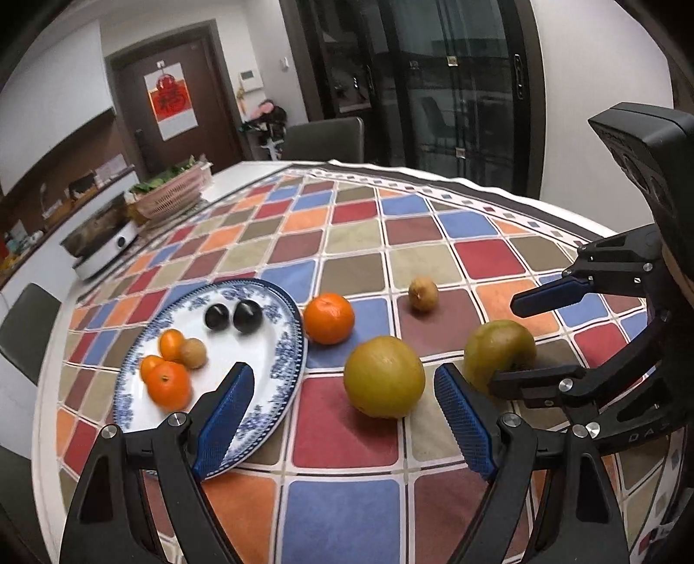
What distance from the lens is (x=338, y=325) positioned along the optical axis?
193 millimetres

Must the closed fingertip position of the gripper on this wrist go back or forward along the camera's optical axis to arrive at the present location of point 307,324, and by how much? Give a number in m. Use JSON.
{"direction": "forward", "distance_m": 0.066}

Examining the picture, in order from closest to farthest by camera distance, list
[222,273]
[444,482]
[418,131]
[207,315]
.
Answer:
[444,482], [207,315], [222,273], [418,131]

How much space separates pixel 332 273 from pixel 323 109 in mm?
1899

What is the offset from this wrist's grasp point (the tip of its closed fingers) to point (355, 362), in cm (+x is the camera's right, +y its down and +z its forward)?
(0.6, 0.3, 1.5)

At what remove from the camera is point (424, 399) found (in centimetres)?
16.1

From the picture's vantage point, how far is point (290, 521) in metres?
0.113

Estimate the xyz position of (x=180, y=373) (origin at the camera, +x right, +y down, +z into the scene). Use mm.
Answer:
(-130, 62, 176)

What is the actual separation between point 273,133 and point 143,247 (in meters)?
1.707

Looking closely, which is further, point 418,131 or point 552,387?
point 418,131

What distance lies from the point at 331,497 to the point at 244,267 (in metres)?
0.280

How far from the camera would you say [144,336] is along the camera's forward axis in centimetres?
24.2

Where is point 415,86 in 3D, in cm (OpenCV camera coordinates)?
(37.2, -108.9, 104.0)

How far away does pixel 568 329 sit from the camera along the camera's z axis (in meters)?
0.167

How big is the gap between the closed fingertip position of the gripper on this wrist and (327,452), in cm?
6.6

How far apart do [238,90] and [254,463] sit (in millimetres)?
2482

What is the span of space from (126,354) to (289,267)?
9.52 inches

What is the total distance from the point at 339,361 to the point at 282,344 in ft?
0.157

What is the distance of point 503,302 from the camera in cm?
20.6

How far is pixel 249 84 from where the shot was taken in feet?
5.373

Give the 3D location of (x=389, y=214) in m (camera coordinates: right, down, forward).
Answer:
(0.063, -0.114, 0.360)

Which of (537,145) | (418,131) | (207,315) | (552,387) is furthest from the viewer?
(418,131)

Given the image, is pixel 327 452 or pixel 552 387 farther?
pixel 327 452

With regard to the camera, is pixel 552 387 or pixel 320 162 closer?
pixel 552 387

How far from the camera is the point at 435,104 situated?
1048 mm

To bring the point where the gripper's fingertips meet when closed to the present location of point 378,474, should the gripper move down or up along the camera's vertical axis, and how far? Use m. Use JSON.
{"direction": "down", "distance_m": 0.070}

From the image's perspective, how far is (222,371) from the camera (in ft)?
0.669
